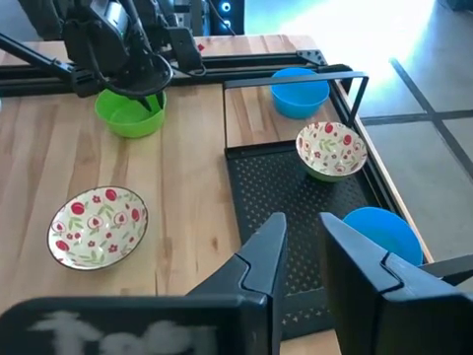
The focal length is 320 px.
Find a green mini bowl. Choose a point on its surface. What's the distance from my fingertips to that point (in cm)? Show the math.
Where the fingertips would meet: at (309, 231), depth ≈ 10.9 cm
Green mini bowl: at (134, 122), depth ≈ 54.4 cm
Forward = object depth - fingertip depth = 54.4 - 10.9 = 43.5 cm
Right of the fingertips ≈ -25.5 cm
Down from the fingertips ≈ -10.9 cm
Total distance = sqrt(forward^2 + right^2 + down^2) = sqrt(43.5^2 + (-25.5)^2 + (-10.9)^2) = 51.6 cm
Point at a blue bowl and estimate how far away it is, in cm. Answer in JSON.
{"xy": [372, 221], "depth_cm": 47.0}
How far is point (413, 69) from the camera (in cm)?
236.0
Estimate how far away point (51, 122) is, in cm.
58.0
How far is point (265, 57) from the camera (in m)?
0.748
